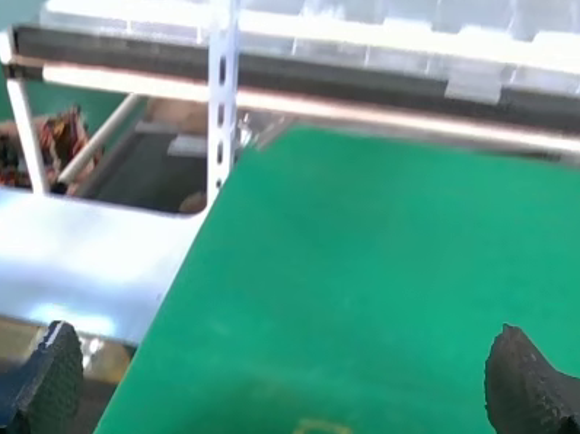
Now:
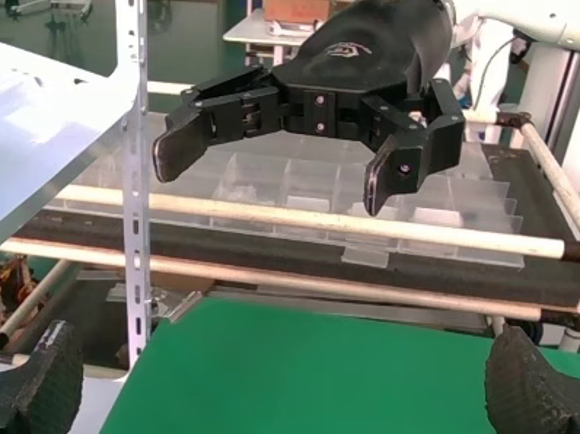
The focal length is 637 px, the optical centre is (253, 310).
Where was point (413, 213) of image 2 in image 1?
[533, 36]
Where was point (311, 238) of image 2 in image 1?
[410, 68]
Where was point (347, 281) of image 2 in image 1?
[451, 117]
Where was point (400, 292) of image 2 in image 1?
[512, 130]
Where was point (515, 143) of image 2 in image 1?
out of view
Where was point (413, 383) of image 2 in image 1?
[539, 222]
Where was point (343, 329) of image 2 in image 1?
[454, 163]
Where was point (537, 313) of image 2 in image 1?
out of view
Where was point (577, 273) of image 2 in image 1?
out of view
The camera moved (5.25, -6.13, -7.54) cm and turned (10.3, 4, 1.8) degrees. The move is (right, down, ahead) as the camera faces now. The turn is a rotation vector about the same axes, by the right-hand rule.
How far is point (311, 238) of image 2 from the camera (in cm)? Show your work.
In image 1: (410, 68)
Lens distortion: small
Corrected for the turn = (410, 68) rotated by (-10.3, -4, -1.8) degrees = (352, 191)
Parallax in y = 191 - 238 = -47 px
Pixels from centre = 191 - 310 = -119 px
Depth = (focal length × move down - pixels from centre × move ahead) / parallax = (637 × (-6.13) - (-119) × (-7.54)) / (-47) = (-3904.81 - 897.26) / (-47) = -4802.07 / (-47) = 102.2 cm
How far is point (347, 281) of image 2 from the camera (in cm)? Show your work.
In image 1: (451, 117)
Lens distortion: small
Corrected for the turn = (451, 117) rotated by (-10.3, -4, -1.8) degrees = (393, 234)
Parallax in y = 234 - 281 = -47 px
Pixels from centre = 234 - 310 = -76 px
Depth = (focal length × move down - pixels from centre × move ahead) / parallax = (637 × (-6.13) - (-76) × (-7.54)) / (-47) = (-3904.81 - 573.04) / (-47) = -4477.85 / (-47) = 95.3 cm
